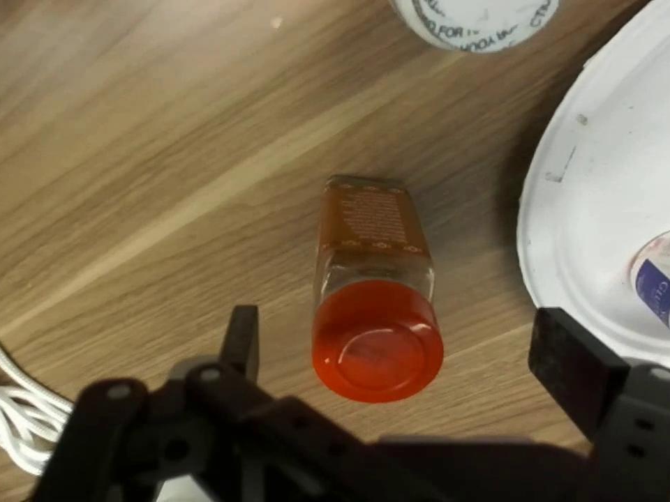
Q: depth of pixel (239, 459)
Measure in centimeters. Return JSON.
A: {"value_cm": 9.6}
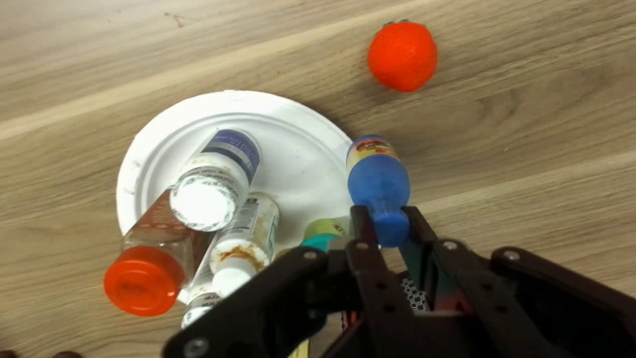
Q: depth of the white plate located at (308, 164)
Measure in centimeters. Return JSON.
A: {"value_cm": 29.7}
